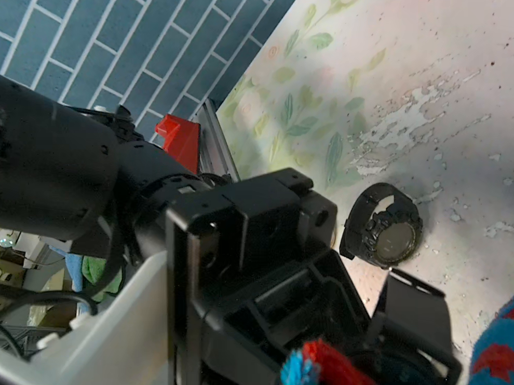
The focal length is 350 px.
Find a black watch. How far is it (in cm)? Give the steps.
Position in the image: (383, 235)
Opposite edges: (349, 215), (421, 235)
Size in the image = √((421 − 349)² + (235 − 215)²) = 75 px
Physical size ≈ 6.6 cm
Depth = focal length × physical size ÷ size in the image = 350 × 6.6 ÷ 75 = 30.8 cm
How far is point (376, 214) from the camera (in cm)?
30.1
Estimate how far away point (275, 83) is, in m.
0.549
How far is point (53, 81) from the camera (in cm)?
56.8
